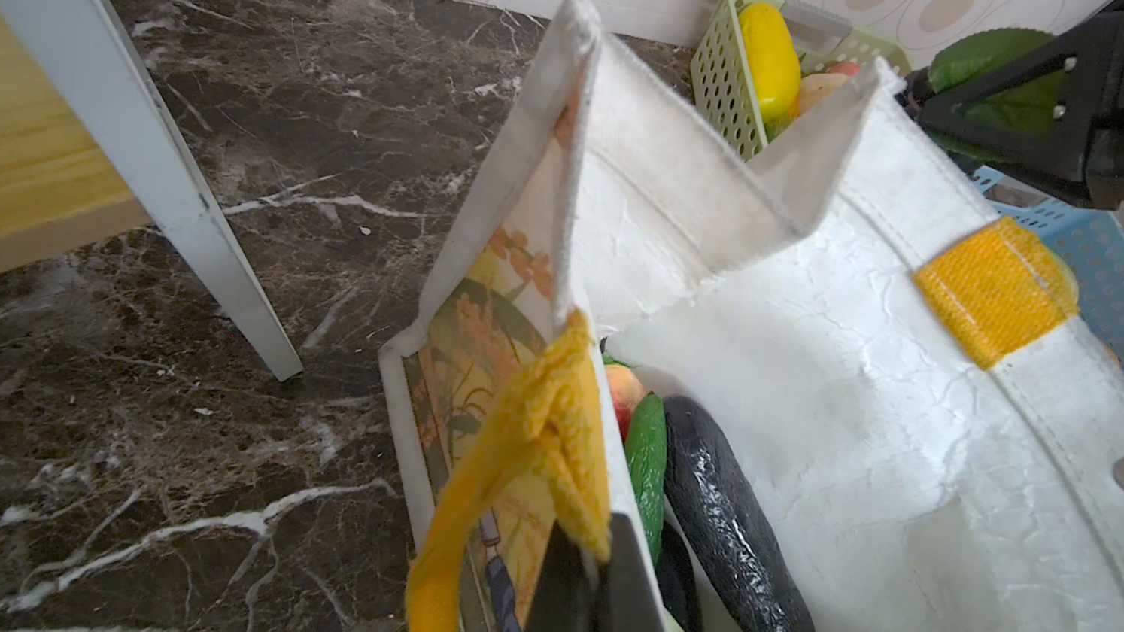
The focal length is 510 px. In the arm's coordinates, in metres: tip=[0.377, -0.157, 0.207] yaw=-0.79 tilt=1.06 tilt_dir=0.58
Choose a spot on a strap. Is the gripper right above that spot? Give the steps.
Strap: pixel (545, 425)
Spot straight below the gripper: (451, 580)
Gap right in the image ≈ -0.016 m, after correcting for the viewing angle (in raw pixels, the point is right of the landing spot)
Gap up in the image ≈ 0.014 m
Image right, in the arm's axes = (cos(yaw), sin(yaw)) = (cos(-0.79), sin(-0.79)) = (0.704, -0.710)
Image up, in the arm's axes = (-sin(yaw), cos(yaw)) = (0.710, 0.704)
Move = gap right × image right + gap up × image up = -0.016 × (0.704, -0.710) + 0.014 × (0.710, 0.704) = (-0.001, 0.021) m
Target = tip + move = (0.377, -0.157) + (-0.001, 0.021) = (0.376, -0.136) m
Distance to move = √((-0.001)² + 0.021²) = 0.021 m
Lined up (within 0.02 m)? 0.021 ≥ 0.02, so no
